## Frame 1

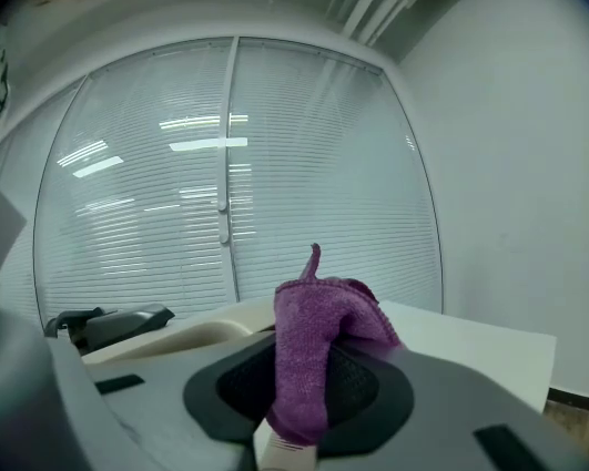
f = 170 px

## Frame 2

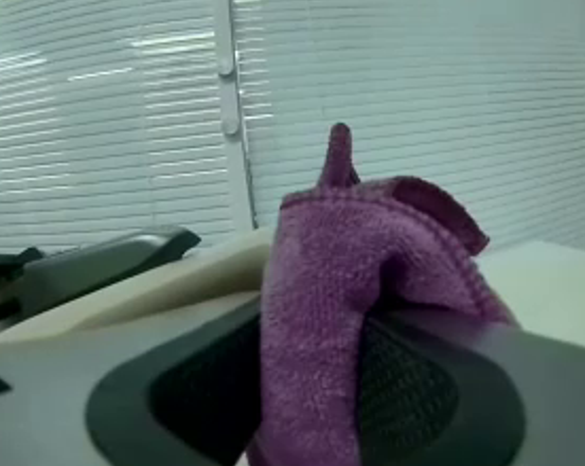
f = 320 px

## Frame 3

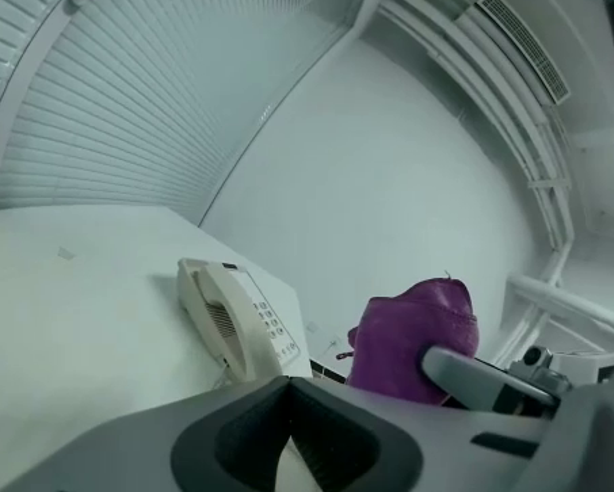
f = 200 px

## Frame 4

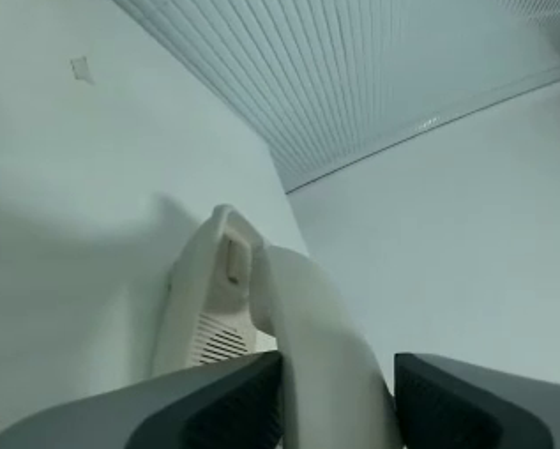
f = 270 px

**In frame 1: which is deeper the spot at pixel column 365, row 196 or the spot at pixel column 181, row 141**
The more distant is the spot at pixel column 365, row 196.

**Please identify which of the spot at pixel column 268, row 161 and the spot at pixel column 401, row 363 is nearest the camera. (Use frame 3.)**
Pretty sure it's the spot at pixel column 401, row 363.

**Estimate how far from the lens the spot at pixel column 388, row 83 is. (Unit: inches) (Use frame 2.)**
Close to 22.3 in.

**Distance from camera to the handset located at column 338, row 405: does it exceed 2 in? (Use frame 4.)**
yep

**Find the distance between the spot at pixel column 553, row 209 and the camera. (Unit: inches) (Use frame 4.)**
35.3 in.

